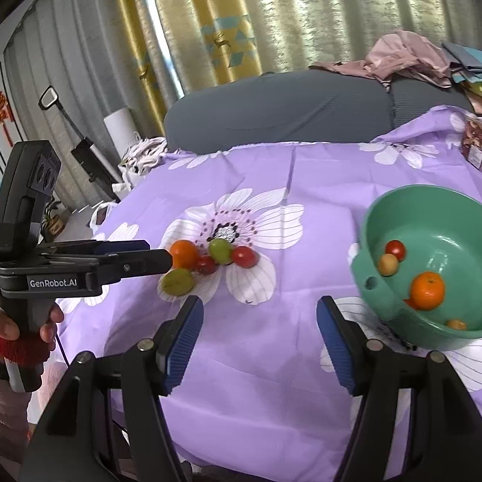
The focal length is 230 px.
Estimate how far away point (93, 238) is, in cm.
45.7
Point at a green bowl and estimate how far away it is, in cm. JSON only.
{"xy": [449, 235], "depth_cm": 23.2}
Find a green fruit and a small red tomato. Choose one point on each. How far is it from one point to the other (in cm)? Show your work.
Green fruit: pixel (219, 248), depth ≈ 29.6 cm
Small red tomato: pixel (243, 256), depth ≈ 29.2 cm
Difference across the image ≈ 3.4 cm
Depth difference = 29.6 - 29.2 = 0.4 cm
Straight-line distance = √(difference across the image² + depth difference²) = √(3.4² + 0.4²) = 3.4 cm
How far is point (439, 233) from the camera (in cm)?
24.3
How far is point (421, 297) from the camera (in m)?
0.18
